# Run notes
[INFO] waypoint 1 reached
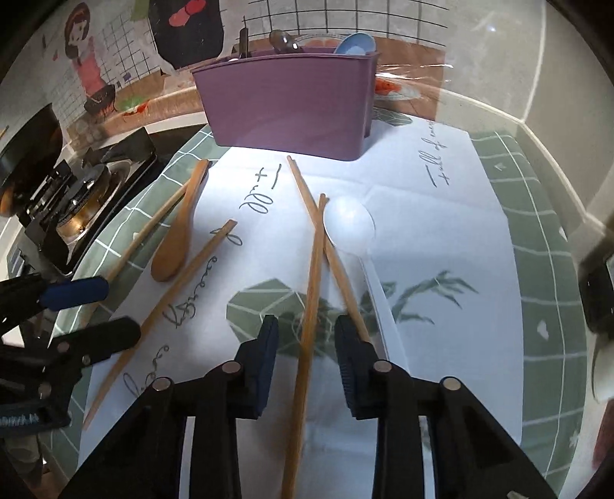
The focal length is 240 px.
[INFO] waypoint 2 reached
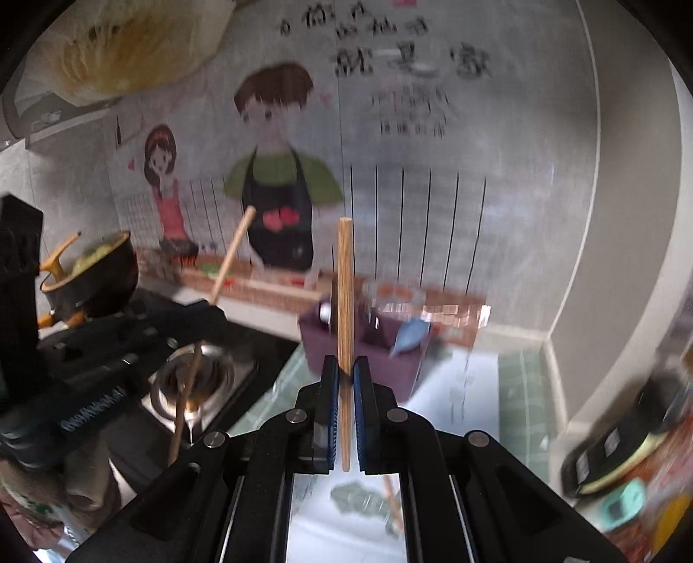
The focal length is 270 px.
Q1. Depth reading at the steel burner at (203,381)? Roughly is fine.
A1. around 38 cm

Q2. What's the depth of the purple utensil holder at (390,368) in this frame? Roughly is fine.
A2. around 34 cm

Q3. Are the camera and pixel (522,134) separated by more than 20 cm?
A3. yes

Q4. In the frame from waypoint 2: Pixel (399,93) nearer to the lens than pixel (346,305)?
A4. no

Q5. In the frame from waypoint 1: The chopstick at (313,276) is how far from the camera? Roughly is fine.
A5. around 15 cm

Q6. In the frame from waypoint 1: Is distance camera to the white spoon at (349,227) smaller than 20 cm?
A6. yes

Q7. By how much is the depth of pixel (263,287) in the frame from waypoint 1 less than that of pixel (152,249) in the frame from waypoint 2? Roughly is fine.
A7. 58 cm

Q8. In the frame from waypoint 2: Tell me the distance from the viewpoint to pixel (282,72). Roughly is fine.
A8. around 32 cm

